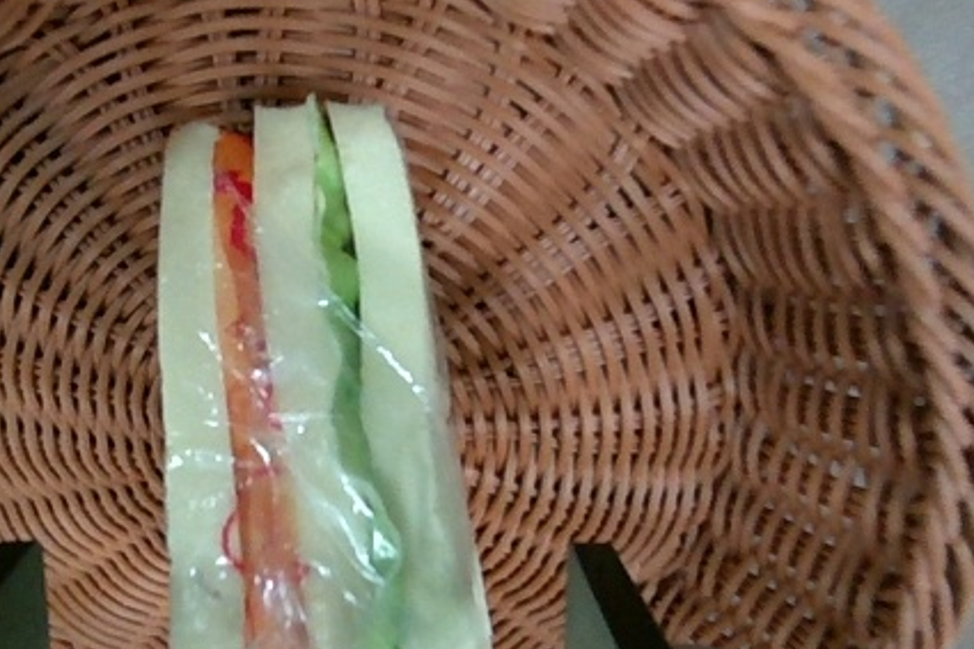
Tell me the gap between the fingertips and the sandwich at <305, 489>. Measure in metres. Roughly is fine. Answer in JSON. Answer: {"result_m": 0.02}
